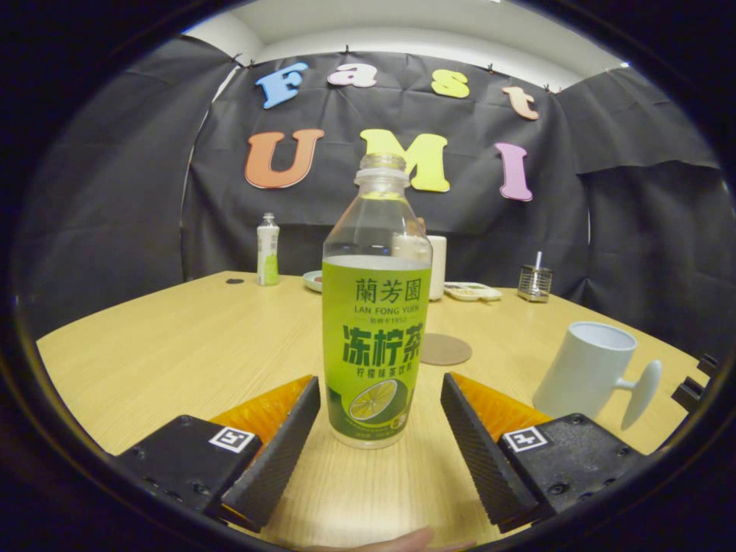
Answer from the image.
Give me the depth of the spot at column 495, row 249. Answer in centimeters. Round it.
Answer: 83 cm.
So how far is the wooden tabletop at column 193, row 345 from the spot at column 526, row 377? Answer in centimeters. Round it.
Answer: 41 cm.
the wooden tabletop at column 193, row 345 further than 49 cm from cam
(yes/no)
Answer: No.
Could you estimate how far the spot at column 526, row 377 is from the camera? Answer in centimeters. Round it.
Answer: 22 cm.
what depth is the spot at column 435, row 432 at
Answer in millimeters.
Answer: 149 mm.
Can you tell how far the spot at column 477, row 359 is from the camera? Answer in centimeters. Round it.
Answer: 27 cm.
